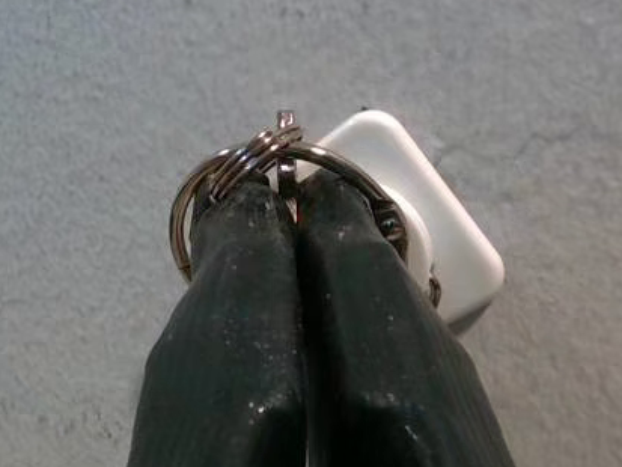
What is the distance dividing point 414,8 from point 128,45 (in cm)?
5.9

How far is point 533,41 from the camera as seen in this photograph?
3.85 inches

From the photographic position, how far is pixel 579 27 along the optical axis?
0.10m

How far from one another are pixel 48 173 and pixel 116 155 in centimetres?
2.1

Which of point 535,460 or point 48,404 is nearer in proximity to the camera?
point 535,460

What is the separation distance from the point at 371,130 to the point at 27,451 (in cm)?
13.3

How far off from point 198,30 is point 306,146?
32 mm

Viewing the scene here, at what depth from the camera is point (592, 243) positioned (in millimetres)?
104

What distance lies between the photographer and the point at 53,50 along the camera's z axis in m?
0.13

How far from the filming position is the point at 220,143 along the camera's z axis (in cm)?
11.9

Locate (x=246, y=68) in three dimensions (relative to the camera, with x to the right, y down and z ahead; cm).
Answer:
(-1.2, -3.1, 11.4)

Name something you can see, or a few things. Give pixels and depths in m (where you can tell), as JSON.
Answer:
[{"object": "white hook plate", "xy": [436, 213], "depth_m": 0.106}, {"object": "key ring", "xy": [264, 160]}]

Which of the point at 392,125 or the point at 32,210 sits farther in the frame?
the point at 32,210

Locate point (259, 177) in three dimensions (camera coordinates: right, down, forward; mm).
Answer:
(-10, -11, 113)

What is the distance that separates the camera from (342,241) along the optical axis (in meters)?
0.09

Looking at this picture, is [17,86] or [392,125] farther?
[17,86]

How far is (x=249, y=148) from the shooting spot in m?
0.11

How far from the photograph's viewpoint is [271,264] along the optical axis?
7.7 cm
